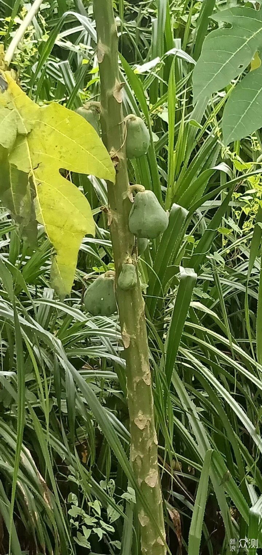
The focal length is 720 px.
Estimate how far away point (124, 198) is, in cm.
190.7
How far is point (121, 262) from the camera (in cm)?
193.5
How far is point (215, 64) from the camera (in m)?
1.603
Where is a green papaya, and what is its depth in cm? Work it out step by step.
Location: (147, 216)
Opposite edges: (143, 191), (150, 238)
Apparent size = √((150 - 143)² + (238 - 191)²) = 48 px
True size ≈ 12.5 cm
Distance from the camera = focal length · true size / apparent size = 720 · 12.5 / 48 = 187.5 cm
